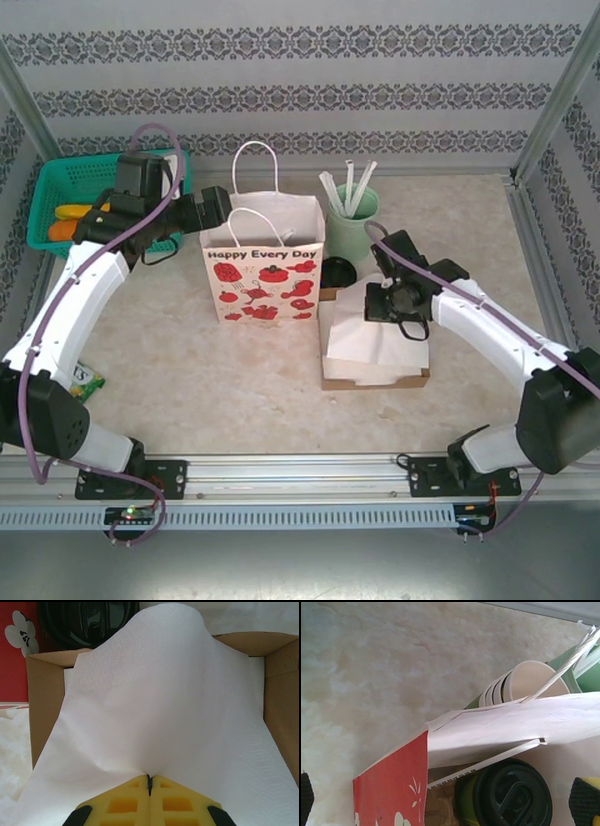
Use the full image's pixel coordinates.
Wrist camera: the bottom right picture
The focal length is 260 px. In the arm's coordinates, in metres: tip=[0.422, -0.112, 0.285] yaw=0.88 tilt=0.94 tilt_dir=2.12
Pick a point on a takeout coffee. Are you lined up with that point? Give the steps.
Takeout coffee: at (513, 800)
Spot straight below the gripper: (401, 794)
Offset right in the picture: about 0.144 m
Offset up in the picture: about 0.001 m
Picture right, in the arm's axes = (cos(yaw), sin(yaw)) = (cos(0.88), sin(0.88)) = (0.637, 0.771)
Picture up, in the arm's axes = (-sin(yaw), cos(yaw)) = (-0.771, 0.637)
Move = offset right * picture right + offset up * picture up = 0.144 * (0.637, 0.771) + 0.001 * (-0.771, 0.637) = (0.091, 0.112) m
Goal = tip + move = (0.422, -0.112) + (0.091, 0.112) = (0.513, 0.000) m
Distance to move = sqrt(0.091^2 + 0.112^2) = 0.144 m
Lined up (within 0.02 m)? 0.144 >= 0.02, so no
